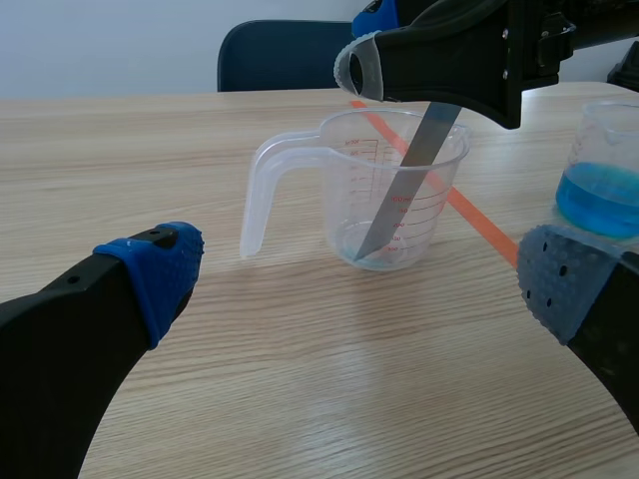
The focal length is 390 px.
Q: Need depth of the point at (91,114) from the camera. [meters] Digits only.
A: 0.468
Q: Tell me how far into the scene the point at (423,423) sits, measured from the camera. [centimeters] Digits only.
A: 18.6
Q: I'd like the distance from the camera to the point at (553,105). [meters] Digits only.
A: 0.609
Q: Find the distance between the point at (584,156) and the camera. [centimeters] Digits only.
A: 31.6
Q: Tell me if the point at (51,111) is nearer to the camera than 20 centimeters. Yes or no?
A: No.
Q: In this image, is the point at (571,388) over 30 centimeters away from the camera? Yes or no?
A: No.
